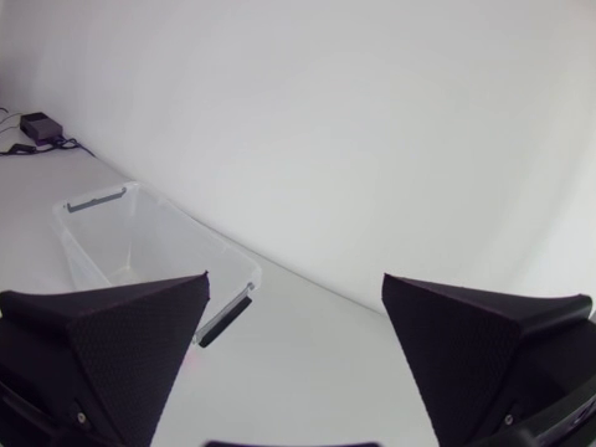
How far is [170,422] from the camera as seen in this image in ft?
0.935

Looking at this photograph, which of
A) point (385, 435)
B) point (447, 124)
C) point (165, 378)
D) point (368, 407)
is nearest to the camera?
point (165, 378)

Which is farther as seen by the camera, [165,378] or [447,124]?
[447,124]

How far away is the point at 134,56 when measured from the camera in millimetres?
599

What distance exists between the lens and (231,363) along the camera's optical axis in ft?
1.364

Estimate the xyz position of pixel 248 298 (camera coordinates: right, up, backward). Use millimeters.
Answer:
(-62, -96, -348)

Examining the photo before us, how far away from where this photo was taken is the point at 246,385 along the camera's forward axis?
15.37 inches

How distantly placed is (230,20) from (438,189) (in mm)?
605

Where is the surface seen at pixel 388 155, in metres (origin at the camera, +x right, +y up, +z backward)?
(0.186, 0.138, -0.551)

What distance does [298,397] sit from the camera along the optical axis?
1.319 feet

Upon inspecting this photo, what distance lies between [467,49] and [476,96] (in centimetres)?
10.3

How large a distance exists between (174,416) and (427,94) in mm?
704

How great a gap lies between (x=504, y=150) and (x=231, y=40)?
657 mm

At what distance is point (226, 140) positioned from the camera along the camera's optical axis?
2.060ft

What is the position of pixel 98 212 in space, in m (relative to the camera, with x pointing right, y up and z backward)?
(-0.321, 0.013, -0.374)

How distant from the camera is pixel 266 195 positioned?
2.145 feet

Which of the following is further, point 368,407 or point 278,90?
point 278,90

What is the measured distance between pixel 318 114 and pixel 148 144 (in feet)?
1.582

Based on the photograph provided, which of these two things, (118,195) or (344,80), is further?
(344,80)

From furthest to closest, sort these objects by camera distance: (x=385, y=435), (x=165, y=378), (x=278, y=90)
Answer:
(x=278, y=90) → (x=385, y=435) → (x=165, y=378)

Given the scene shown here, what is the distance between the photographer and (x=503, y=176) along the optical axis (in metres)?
0.494

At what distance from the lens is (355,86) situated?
0.514 metres

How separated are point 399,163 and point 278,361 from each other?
0.451 metres
